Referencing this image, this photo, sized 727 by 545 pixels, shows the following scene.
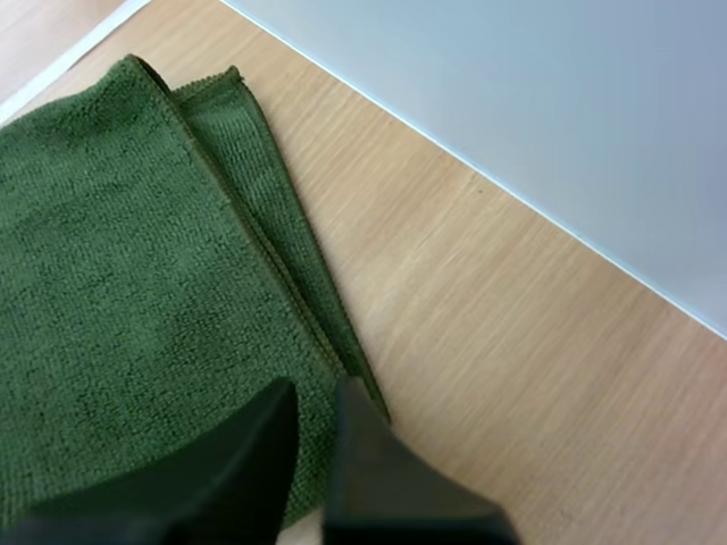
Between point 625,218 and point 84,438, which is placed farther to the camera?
point 625,218

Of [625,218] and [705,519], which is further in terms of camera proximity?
[625,218]

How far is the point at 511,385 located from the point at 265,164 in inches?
5.03

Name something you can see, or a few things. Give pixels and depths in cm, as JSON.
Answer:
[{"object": "towel", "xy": [115, 284], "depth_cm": 15.5}]

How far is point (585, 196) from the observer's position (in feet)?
0.535

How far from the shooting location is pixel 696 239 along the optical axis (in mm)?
149

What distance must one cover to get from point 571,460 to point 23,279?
0.199m

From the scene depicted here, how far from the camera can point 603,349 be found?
0.145 metres

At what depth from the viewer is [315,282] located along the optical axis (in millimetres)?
163

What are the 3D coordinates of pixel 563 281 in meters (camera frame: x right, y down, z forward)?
(0.069, 0.002, 0.155)

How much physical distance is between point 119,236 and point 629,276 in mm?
184

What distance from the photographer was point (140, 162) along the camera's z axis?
6.77 inches

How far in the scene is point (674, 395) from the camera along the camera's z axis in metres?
0.138

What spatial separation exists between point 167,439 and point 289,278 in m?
0.063

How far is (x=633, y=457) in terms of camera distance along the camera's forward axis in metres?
0.134

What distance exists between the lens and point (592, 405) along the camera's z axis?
0.140 metres

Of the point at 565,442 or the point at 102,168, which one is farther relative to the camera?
the point at 102,168

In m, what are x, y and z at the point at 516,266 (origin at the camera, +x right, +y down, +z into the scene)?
(0.053, -0.004, 0.159)
